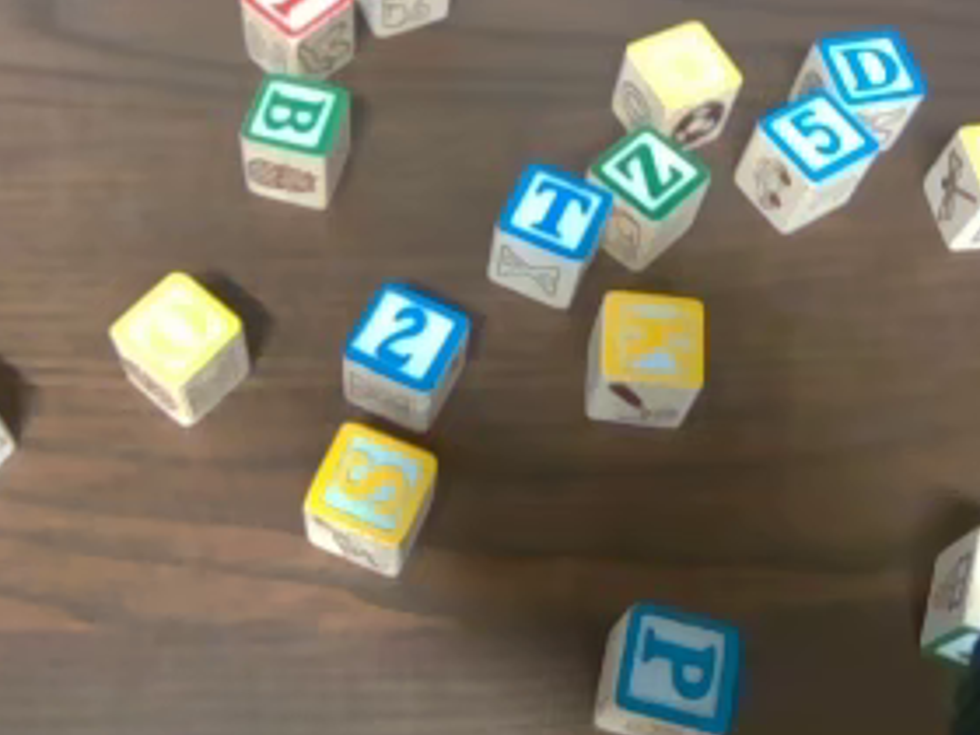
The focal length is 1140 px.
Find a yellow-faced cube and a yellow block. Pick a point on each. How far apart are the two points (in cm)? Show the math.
Yellow-faced cube: pixel (369, 491), depth ≈ 32.0 cm
Yellow block: pixel (176, 330), depth ≈ 34.3 cm
Gap across the image ≈ 7.4 cm
Depth gap = 34.3 − 32.0 = 2.3 cm
Total distance = √(gap across the image² + depth gap²) = √(7.4² + 2.3²) = 7.7 cm
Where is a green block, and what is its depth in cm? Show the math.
Location: (299, 106)
Edge pixels: (254, 101), (341, 126)
Apparent span = √((341 − 254)² + (126 − 101)²) = 91 px
Actual span ≈ 3.1 cm
Depth = focal length × actual span ÷ apparent span = 1140 × 3.1 ÷ 91 = 38.8 cm
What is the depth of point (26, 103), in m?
0.420
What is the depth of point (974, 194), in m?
0.372
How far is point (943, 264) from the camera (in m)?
0.390
